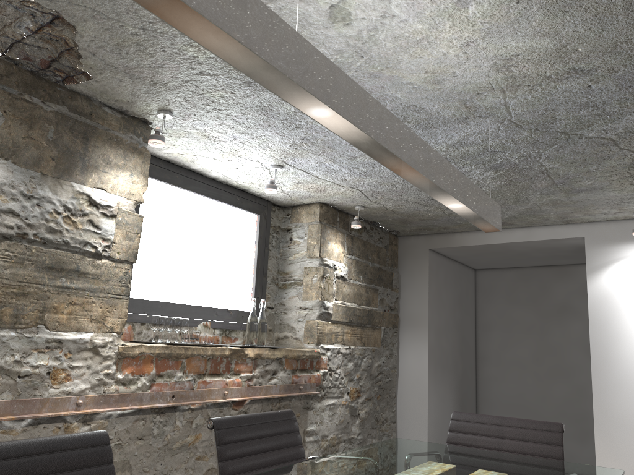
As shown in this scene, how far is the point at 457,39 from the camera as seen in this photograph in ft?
6.16

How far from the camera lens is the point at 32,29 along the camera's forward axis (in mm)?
1964

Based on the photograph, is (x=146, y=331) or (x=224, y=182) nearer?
(x=146, y=331)

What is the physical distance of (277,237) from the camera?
13.7 ft

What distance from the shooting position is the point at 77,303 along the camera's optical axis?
235cm

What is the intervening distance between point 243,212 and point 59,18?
2.10 meters

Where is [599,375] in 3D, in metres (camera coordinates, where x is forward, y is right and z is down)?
(4.08, 2.10, 1.02)

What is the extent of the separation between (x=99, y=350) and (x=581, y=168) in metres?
2.69

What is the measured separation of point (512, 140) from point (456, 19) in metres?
1.13

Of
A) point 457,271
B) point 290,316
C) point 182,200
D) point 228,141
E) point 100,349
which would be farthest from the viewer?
point 457,271

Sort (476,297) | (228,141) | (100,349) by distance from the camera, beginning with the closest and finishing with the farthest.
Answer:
(100,349), (228,141), (476,297)

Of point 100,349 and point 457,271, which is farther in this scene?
point 457,271

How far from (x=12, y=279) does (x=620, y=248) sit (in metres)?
4.03

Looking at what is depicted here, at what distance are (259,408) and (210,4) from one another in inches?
108

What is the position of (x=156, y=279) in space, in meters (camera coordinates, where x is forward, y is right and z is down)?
(3.21, -0.94, 0.25)

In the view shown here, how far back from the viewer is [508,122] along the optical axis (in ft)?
8.29

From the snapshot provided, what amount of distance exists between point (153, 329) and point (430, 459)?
5.11 ft

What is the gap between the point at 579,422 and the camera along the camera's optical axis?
208 inches

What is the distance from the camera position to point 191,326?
339 cm

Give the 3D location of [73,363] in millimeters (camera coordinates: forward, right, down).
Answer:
(2310, -1023, 533)

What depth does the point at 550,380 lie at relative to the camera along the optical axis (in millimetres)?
5499

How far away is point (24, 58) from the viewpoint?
7.08 ft

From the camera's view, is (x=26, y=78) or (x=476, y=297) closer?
(x=26, y=78)
